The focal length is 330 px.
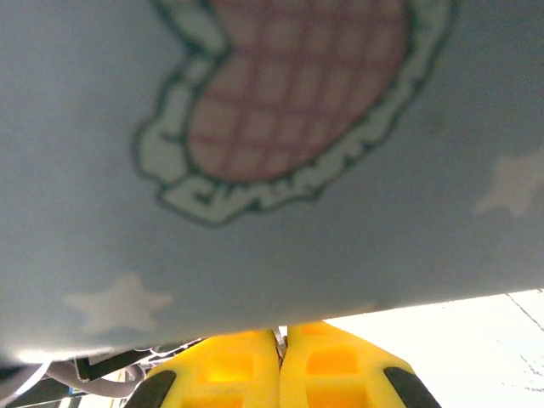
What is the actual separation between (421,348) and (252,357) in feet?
0.16

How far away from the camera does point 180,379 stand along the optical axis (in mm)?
60

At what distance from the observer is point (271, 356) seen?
0.220ft

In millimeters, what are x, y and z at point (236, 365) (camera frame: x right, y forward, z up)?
(-8, 71, -35)

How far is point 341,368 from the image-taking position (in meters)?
0.07

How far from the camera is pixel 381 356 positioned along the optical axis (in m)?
0.07

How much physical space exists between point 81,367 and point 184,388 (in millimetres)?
91

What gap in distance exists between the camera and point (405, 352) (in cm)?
9.6

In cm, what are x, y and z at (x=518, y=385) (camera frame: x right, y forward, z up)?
(4.3, 5.8, -3.2)

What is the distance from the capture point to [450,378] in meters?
0.08

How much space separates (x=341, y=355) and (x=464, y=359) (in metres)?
0.03

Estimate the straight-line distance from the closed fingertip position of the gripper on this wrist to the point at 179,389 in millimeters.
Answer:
40

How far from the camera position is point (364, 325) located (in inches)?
4.90

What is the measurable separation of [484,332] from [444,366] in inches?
0.76

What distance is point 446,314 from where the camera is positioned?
0.07m

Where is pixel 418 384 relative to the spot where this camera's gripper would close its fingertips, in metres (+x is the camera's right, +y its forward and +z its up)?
(0.024, -0.036, 0.004)

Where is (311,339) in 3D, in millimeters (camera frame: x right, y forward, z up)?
(8, 74, -30)

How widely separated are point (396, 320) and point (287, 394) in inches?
2.20

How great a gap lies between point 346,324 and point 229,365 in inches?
3.36

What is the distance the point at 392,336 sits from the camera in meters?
0.10

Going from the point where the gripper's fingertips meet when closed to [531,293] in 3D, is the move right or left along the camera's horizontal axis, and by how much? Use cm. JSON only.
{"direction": "right", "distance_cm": 4.0}
